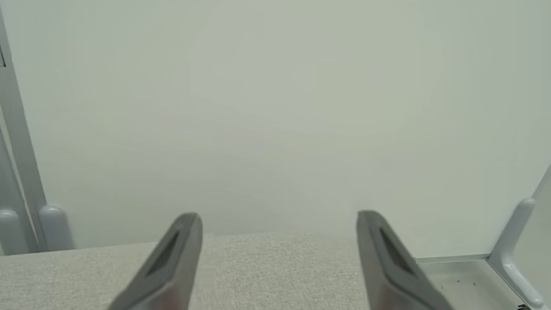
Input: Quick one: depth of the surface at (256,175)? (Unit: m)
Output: 0.68
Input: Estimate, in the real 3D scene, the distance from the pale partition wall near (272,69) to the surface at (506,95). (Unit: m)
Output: 0.42
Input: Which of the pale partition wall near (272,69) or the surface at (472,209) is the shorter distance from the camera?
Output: pale partition wall near (272,69)
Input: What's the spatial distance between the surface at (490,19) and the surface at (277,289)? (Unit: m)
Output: 0.55
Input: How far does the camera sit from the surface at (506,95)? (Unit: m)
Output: 0.70
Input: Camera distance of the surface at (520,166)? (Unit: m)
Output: 0.79
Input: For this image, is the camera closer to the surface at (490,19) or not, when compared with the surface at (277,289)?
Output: no
